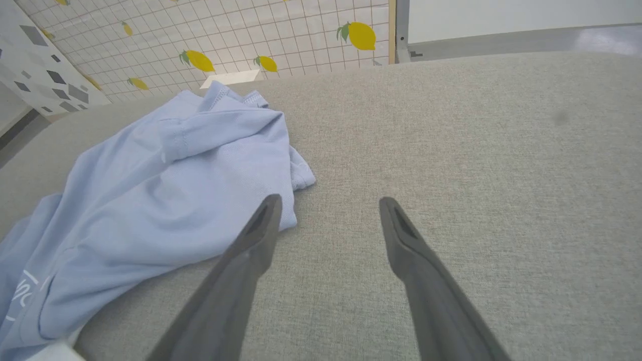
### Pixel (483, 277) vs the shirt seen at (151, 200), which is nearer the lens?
Pixel (483, 277)

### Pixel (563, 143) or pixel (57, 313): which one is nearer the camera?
Pixel (57, 313)

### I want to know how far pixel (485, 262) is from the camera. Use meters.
Around 0.166 m

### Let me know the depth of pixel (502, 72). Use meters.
Around 0.295 m

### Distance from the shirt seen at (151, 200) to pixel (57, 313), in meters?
Around 0.100 m

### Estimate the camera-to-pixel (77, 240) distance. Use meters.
Around 0.191 m

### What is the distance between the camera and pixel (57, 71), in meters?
Around 0.998 m

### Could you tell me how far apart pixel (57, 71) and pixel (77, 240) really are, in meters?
Around 1.339 m

